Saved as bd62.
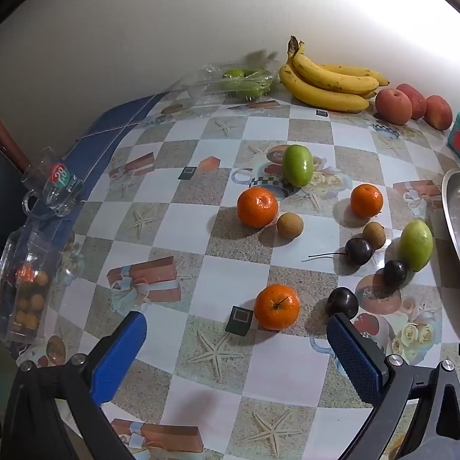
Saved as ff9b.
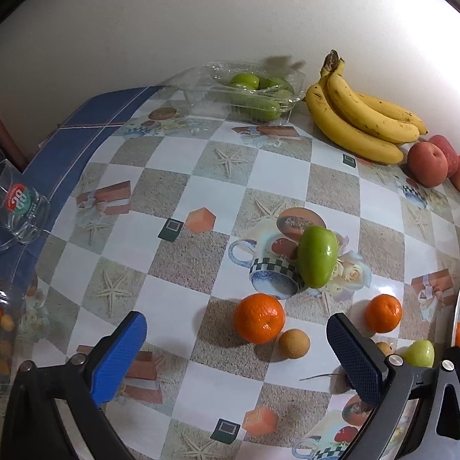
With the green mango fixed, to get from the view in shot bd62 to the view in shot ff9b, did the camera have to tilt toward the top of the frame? yes
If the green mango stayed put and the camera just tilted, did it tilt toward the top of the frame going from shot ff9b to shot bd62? no
